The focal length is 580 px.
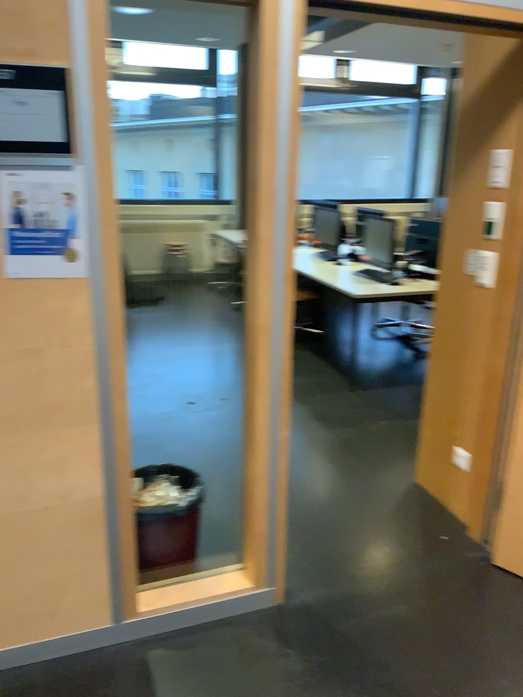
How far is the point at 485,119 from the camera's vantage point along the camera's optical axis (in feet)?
7.58

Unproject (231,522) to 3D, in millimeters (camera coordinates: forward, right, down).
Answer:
(2473, -123, 776)

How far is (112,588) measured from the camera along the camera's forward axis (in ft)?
6.32

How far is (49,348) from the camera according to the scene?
1.63m

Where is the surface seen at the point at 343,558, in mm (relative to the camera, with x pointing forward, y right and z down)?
(2414, 345, 905)

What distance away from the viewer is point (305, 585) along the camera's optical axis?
225 centimetres

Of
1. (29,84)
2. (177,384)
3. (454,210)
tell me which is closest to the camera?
(29,84)

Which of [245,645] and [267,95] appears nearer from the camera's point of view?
[267,95]

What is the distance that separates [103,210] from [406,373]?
3503mm

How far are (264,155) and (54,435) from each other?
1.03 meters

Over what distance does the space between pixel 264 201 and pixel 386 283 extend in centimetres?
284

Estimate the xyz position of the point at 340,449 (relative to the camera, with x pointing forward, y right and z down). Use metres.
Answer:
(3.36, 0.46, 0.63)

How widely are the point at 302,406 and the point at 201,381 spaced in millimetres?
810

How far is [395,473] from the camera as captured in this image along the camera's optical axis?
3.10m

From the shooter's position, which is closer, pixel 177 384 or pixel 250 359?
pixel 250 359

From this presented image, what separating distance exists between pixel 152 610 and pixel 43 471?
2.23 ft

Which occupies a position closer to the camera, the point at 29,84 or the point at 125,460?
the point at 29,84

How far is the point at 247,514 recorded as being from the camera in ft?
6.76

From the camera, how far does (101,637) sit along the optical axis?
1939 mm

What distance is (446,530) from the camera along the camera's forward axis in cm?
259

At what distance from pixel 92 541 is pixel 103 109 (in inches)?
51.2

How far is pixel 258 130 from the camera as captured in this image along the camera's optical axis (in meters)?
1.68

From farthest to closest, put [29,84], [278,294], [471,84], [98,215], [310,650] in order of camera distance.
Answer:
[471,84]
[310,650]
[278,294]
[98,215]
[29,84]
